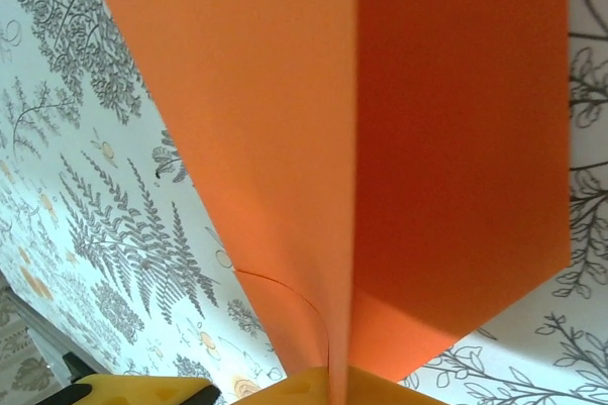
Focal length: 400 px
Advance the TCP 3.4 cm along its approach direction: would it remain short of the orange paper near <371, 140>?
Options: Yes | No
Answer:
No
